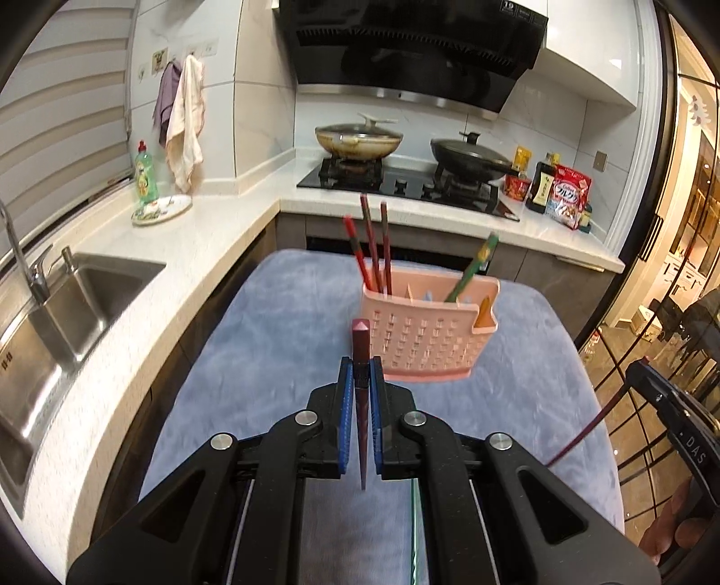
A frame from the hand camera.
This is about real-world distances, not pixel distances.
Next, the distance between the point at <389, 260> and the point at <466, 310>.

Around 11.0 cm

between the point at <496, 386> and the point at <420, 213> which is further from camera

The point at <420, 213>

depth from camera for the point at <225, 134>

Around 63.2 cm

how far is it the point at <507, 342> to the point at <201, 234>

Around 68.3 cm

